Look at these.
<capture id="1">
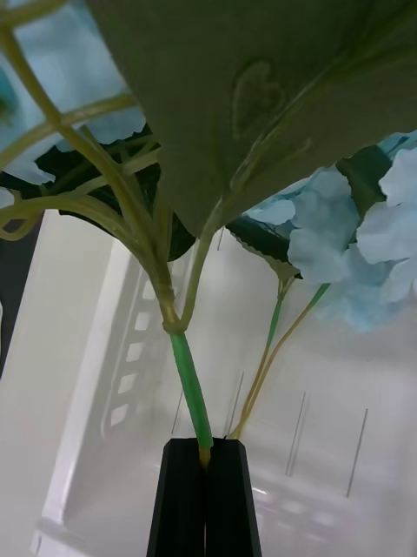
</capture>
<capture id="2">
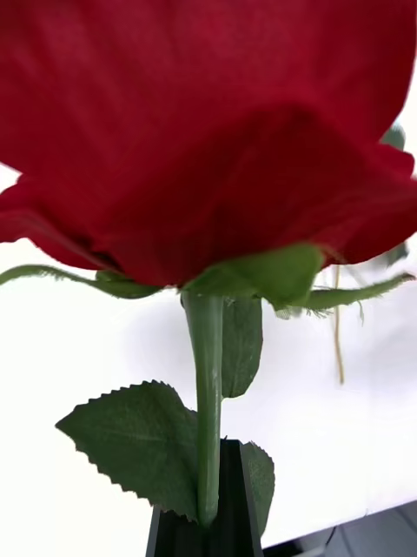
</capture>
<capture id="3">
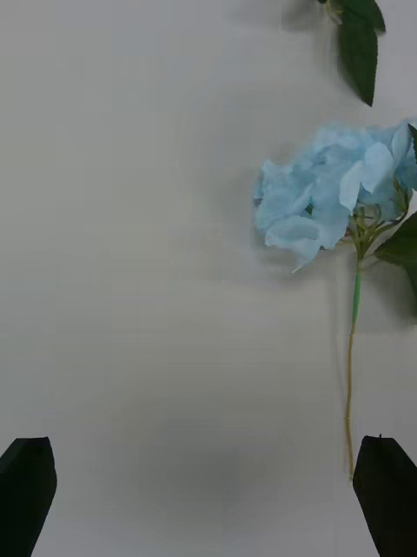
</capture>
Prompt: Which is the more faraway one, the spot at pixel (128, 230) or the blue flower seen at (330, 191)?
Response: the spot at pixel (128, 230)

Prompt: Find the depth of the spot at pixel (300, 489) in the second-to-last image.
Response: 435mm

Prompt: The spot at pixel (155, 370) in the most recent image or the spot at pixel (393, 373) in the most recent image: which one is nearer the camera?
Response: the spot at pixel (155, 370) in the most recent image

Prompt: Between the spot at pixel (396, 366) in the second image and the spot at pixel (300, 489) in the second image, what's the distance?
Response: 205mm

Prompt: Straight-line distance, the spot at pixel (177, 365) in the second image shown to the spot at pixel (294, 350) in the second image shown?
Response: 140mm

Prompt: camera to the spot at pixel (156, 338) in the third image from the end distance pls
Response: 303mm

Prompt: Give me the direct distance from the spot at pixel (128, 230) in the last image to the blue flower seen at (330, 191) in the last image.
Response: 146mm

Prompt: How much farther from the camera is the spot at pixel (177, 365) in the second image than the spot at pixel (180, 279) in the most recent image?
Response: 98mm

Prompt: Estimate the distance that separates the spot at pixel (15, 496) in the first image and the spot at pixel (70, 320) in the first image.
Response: 193mm

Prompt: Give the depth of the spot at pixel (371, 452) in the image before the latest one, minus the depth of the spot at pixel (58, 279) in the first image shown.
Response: 91mm

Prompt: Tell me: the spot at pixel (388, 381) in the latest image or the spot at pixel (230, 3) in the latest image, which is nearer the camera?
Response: the spot at pixel (230, 3) in the latest image

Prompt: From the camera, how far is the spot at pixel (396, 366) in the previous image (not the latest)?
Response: 451mm

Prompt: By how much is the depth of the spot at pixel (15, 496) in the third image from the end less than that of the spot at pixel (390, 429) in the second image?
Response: 110mm

